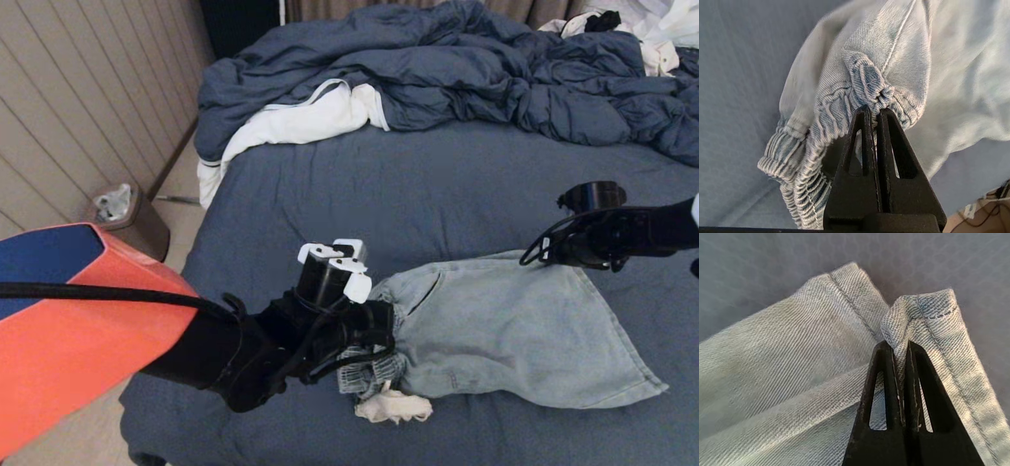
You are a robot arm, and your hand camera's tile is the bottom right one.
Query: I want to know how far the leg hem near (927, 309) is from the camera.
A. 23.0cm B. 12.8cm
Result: B
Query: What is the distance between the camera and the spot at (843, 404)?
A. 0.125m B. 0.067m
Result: A
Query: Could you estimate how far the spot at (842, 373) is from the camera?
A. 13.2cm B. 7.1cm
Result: A
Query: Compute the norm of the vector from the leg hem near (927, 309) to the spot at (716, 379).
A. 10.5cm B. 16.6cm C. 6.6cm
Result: A
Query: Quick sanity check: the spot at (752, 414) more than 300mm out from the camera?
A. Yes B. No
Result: B
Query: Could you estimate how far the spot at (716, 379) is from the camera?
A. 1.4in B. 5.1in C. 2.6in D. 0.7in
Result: B
